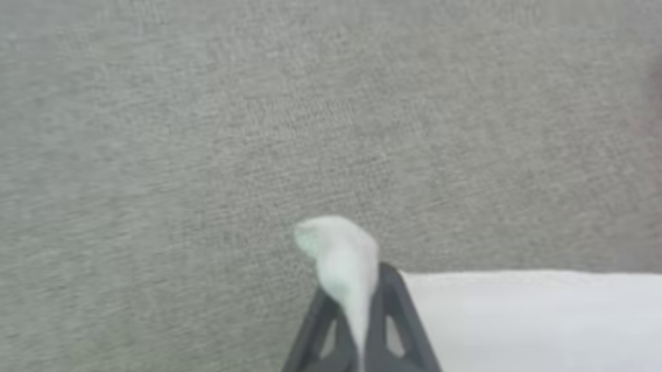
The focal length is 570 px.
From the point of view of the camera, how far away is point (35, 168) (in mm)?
198

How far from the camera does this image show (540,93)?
8.46 inches

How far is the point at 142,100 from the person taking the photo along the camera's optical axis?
21.2 centimetres

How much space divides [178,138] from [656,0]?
205 mm

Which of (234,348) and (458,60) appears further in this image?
(458,60)

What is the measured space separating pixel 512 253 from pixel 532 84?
7.1cm

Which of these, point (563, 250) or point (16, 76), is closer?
point (563, 250)

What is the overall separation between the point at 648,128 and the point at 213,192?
0.160 m

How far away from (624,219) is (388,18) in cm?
11.8

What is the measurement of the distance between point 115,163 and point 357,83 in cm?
8.8

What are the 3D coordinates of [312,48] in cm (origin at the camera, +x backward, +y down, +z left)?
(-22.4, -5.1, 0.6)

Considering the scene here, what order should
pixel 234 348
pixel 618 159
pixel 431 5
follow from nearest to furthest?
pixel 234 348
pixel 618 159
pixel 431 5

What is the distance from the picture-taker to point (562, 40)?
8.98 inches

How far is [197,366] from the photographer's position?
168mm

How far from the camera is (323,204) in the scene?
0.625ft

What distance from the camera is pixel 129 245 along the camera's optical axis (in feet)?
0.607

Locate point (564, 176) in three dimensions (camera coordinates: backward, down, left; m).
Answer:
(-0.198, -0.003, -0.083)

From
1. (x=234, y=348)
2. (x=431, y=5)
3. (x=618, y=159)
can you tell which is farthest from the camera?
(x=431, y=5)

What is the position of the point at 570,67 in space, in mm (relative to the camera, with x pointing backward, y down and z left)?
(-221, -47, -94)

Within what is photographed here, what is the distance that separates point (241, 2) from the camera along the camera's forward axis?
0.237 meters

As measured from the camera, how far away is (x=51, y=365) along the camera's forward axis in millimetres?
168

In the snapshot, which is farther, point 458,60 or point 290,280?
point 458,60

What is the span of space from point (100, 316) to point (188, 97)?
0.267ft
